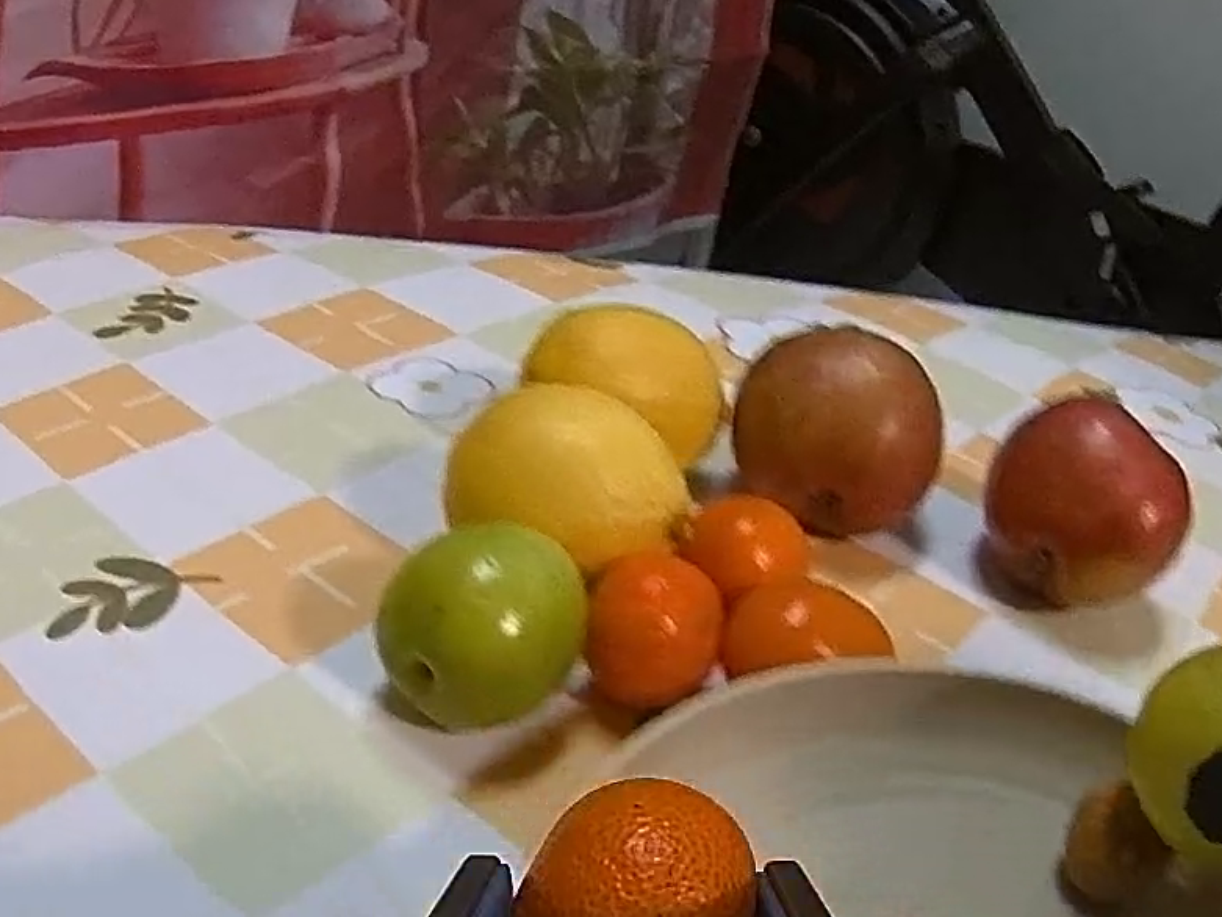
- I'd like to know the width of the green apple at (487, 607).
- 4.8cm.
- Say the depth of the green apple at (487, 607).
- 25.2cm.
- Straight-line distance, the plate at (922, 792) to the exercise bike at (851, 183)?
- 127.3cm.
